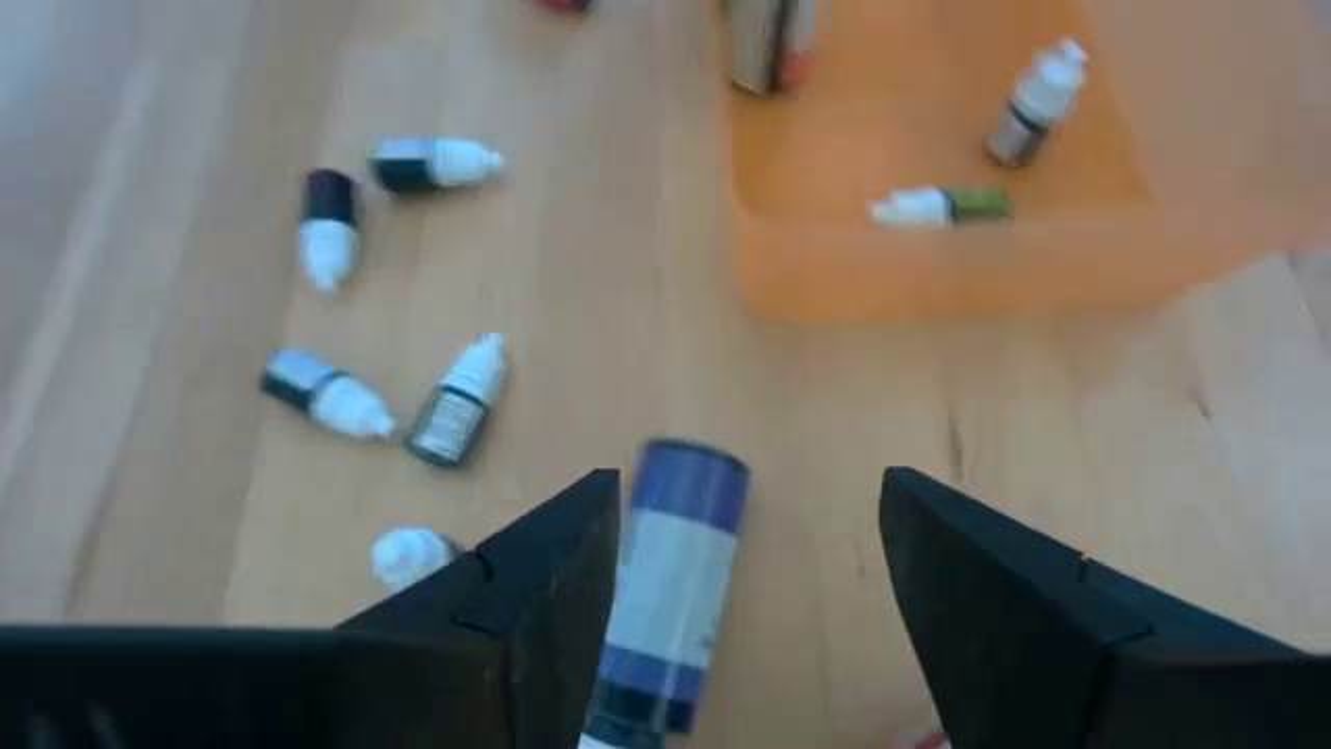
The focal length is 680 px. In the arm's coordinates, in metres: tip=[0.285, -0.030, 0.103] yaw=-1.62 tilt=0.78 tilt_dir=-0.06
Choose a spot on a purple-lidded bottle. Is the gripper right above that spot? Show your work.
Purple-lidded bottle: at (670, 583)
Going straight down, the gripper lands at: (708, 576)
Error right in the picture ≈ -0.010 m
Error up in the picture ≈ -0.002 m
Picture right, in the arm's axes = (cos(yaw), sin(yaw)) = (cos(-1.62), sin(-1.62)) = (-0.049, -0.999)
Picture up, in the arm's axes = (-sin(yaw), cos(yaw)) = (0.999, -0.049)
Move = error right · picture right + error up · picture up = -0.010 · (-0.049, -0.999) + (-0.002) · (0.999, -0.049) = (-0.002, 0.010) m
Target = tip + move = (0.285, -0.030) + (-0.002, 0.010) = (0.283, -0.020) m
Length of the move = √((-0.002)² + 0.010²) = 0.010 m
Lined up (within 0.02 m)? 0.010 < 0.02, so yes
